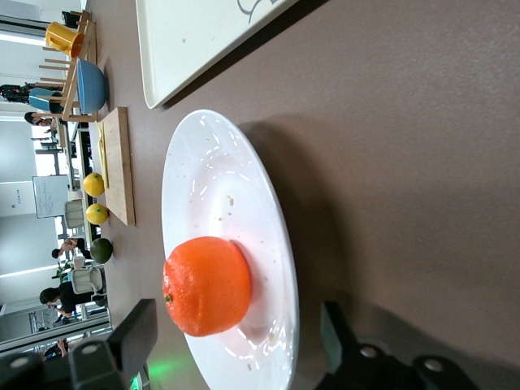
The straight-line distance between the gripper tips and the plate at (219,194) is 13.3 centimetres.
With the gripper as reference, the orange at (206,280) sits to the left.
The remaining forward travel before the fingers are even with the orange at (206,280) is 5.5 centimetres.
